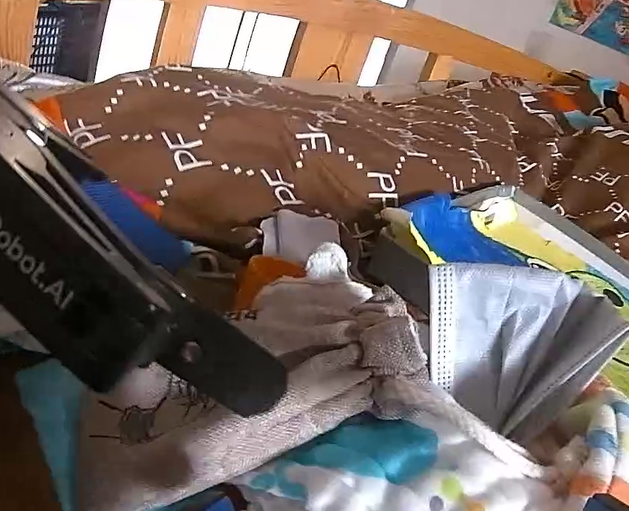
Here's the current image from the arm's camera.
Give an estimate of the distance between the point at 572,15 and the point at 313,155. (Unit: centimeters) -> 114.9 cm
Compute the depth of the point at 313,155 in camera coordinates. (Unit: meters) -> 0.415 m
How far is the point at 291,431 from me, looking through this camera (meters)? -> 0.176 m
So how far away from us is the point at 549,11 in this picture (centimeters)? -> 124.0 cm
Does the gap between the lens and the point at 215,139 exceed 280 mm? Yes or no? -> yes
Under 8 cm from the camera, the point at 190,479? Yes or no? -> no
